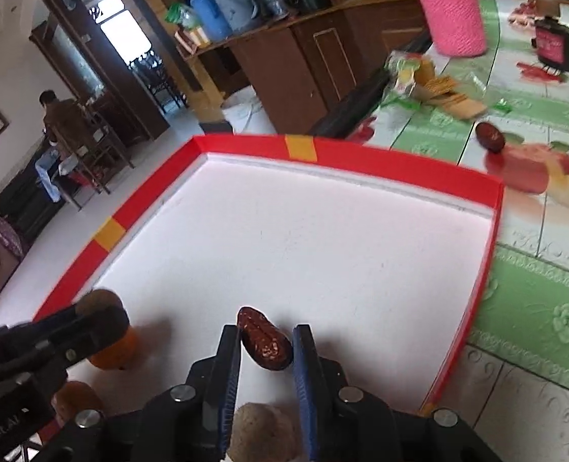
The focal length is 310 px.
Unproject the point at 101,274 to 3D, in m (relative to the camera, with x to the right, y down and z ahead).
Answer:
(-0.157, 0.035, 0.235)

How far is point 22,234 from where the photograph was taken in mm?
3002

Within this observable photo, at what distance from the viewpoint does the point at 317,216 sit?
0.19m

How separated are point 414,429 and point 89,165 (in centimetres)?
328.1

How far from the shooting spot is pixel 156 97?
3.60 m

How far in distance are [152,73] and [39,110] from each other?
1.88 m

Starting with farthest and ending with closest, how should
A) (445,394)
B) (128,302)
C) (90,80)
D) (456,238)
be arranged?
1. (90,80)
2. (128,302)
3. (456,238)
4. (445,394)

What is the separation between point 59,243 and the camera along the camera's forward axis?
2.56 meters

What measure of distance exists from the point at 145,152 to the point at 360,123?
3.33 metres

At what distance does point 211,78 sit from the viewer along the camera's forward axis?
1.79m

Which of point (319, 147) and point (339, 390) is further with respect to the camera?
point (319, 147)

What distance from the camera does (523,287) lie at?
11.9 cm

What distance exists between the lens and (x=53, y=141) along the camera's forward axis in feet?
7.60

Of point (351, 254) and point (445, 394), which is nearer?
point (445, 394)

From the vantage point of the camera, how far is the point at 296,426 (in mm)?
113

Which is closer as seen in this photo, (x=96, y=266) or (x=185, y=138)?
(x=96, y=266)

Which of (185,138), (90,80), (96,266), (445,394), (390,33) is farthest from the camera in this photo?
(90,80)

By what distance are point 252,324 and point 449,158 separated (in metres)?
0.18

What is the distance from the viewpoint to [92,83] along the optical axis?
3.30 m

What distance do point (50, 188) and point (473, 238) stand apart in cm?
370.8

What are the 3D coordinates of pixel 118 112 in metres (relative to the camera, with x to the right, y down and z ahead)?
(-1.967, -1.477, 3.210)

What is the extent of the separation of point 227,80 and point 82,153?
169.2 centimetres

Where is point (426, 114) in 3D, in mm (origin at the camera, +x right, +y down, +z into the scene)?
(127, -105, 245)
